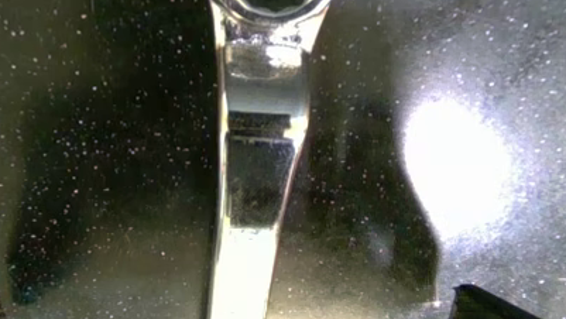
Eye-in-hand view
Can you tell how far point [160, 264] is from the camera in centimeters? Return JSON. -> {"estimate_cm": 9.9}
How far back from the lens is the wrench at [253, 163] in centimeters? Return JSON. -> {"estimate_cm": 8.5}
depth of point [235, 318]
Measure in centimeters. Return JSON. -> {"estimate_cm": 10.1}
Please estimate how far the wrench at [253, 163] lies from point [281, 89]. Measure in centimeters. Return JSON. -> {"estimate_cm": 1.4}
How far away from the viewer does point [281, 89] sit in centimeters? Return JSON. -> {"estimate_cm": 8.3}
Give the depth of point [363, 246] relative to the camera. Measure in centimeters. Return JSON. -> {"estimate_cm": 10.5}
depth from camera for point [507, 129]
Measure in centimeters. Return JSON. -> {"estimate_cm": 9.9}
